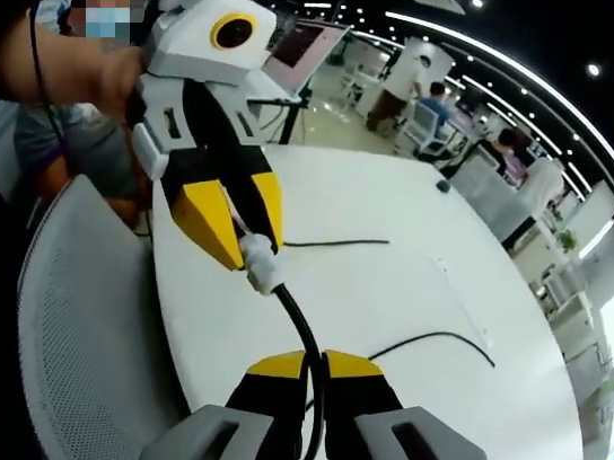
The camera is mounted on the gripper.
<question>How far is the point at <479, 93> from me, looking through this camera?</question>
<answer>Depth: 227.9 centimeters.</answer>
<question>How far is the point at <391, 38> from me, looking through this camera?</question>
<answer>Depth: 402.7 centimeters.</answer>
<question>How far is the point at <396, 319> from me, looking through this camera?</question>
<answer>Depth: 38.7 centimeters.</answer>
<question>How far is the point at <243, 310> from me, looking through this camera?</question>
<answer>Depth: 31.3 centimeters.</answer>
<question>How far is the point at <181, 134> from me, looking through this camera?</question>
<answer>Depth: 10.4 centimeters.</answer>
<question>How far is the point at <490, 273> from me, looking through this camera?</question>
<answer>Depth: 62.0 centimeters.</answer>
